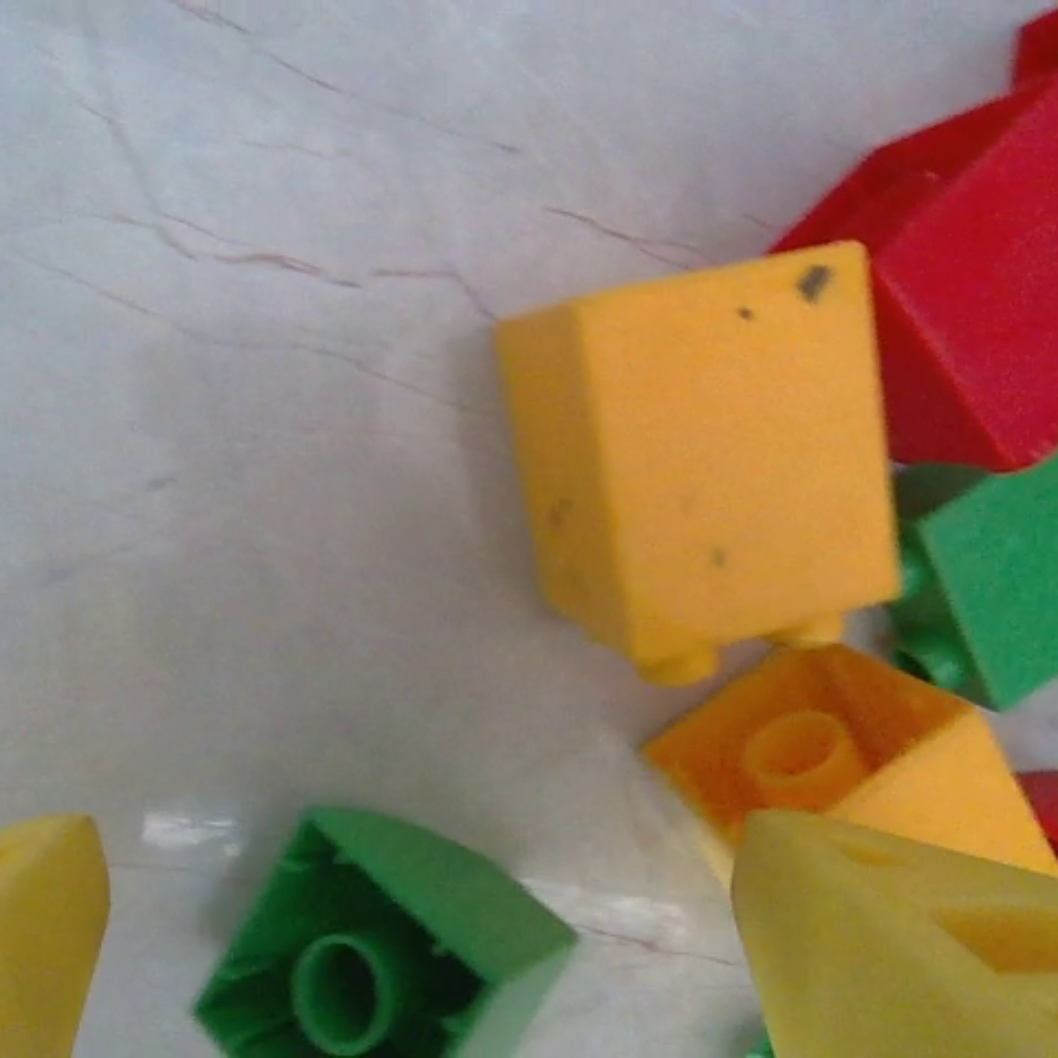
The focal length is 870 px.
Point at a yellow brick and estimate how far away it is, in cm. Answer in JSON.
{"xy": [697, 413], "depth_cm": 8.6}
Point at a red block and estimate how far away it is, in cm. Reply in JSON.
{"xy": [986, 214], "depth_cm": 8.9}
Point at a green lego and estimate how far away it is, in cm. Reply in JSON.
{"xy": [389, 942], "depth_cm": 10.4}
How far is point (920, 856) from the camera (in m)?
0.077
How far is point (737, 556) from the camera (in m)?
0.089
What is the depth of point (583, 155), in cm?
11.2
